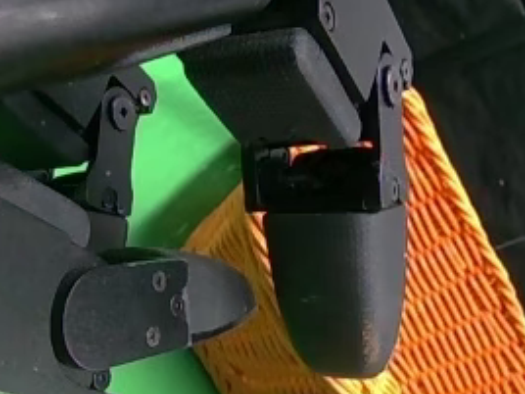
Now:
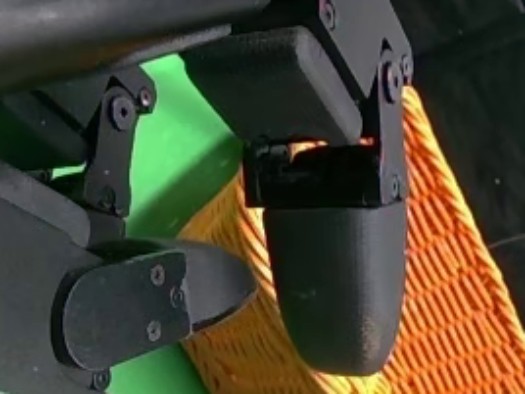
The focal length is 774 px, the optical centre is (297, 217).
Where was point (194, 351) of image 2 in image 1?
[205, 355]
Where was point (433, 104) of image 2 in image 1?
[437, 107]
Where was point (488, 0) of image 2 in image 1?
[489, 4]
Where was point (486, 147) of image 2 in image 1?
[490, 150]
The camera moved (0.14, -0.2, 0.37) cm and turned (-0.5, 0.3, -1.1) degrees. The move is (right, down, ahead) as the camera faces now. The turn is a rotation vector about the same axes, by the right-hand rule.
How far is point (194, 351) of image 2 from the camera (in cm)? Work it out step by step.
In image 1: (205, 355)
Lens distortion: small
Without the rotation = (205, 355) rotated by (0.5, -0.3, 1.1) degrees = (198, 346)
Shift in y = 346 - 351 = -5 px, too small to triangulate
Estimated depth ~ 32.4 cm
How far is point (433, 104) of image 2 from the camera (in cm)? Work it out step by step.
In image 1: (437, 107)
Lens distortion: small
Without the rotation = (437, 107) rotated by (0.5, -0.3, 1.1) degrees = (435, 103)
Shift in x = 435 - 433 = 2 px, too small to triangulate
Estimated depth ~ 89.2 cm
